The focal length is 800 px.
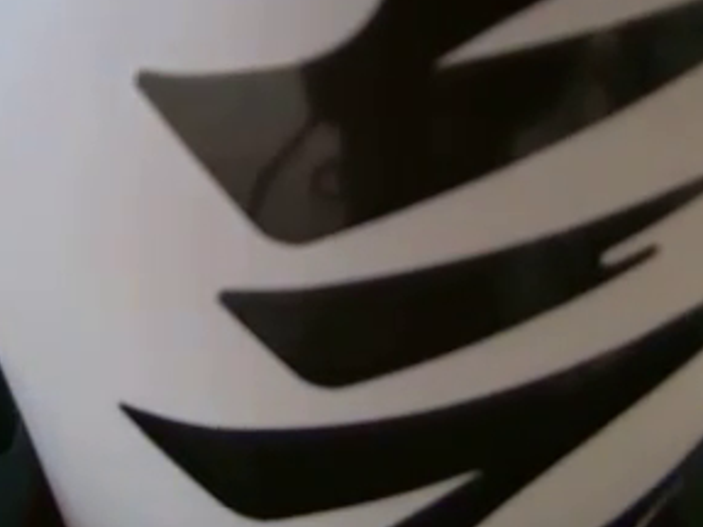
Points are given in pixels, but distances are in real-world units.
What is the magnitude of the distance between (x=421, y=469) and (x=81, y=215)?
31mm

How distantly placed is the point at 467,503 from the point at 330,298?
23 millimetres

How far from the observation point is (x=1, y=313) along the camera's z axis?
0.206 ft

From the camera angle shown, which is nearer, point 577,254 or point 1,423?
point 577,254

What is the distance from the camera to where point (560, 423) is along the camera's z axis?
6.2 cm

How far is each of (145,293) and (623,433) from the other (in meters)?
0.038

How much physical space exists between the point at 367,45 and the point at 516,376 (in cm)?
2.6

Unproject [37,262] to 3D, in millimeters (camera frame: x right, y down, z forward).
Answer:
(-22, 0, 56)

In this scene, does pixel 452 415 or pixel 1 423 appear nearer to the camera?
pixel 452 415

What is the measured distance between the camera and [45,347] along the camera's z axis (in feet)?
0.200

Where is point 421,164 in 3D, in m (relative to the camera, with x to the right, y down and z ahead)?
(0.004, -0.006, 0.050)

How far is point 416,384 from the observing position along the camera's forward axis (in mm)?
58

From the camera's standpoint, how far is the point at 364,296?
5.4cm

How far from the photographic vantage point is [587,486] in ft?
0.222

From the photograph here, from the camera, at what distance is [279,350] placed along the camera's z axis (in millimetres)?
55

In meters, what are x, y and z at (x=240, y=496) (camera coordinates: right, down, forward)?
(-0.009, 0.018, 0.063)

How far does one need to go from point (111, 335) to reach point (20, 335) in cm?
1.0

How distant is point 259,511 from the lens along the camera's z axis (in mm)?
64

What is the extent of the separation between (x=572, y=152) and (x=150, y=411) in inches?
1.36

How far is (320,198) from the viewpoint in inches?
1.96
